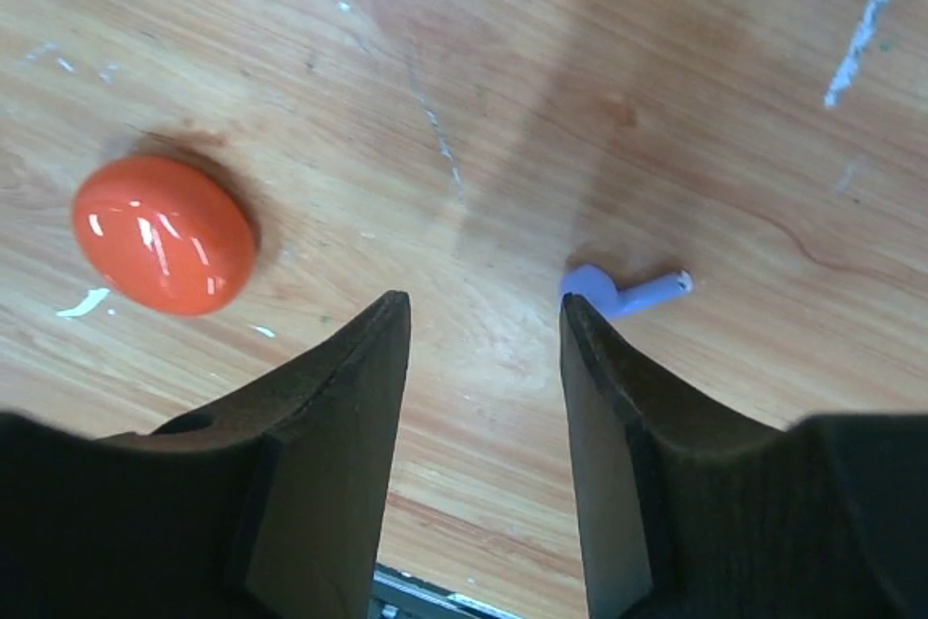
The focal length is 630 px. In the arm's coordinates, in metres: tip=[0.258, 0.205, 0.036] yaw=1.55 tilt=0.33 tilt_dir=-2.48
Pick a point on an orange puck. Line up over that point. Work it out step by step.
Orange puck: at (158, 228)
Going straight down, the gripper lands at: (504, 253)
Offset right in the picture ~ -0.086 m
Offset up in the picture ~ 0.009 m
Picture right, in the arm's axes = (cos(yaw), sin(yaw)) = (cos(1.55), sin(1.55)) = (0.021, 1.000)
Picture up, in the arm's axes = (-sin(yaw), cos(yaw)) = (-1.000, 0.021)
Move = offset right * picture right + offset up * picture up = -0.086 * (0.021, 1.000) + 0.009 * (-1.000, 0.021) = (-0.011, -0.086) m
Goal = tip + move = (0.258, 0.205) + (-0.011, -0.086) = (0.247, 0.119) m
Distance to move = sqrt((-0.011)**2 + (-0.086)**2) = 0.087 m
Lined up before the move (within 0.02 m)? 0.087 >= 0.02, so no
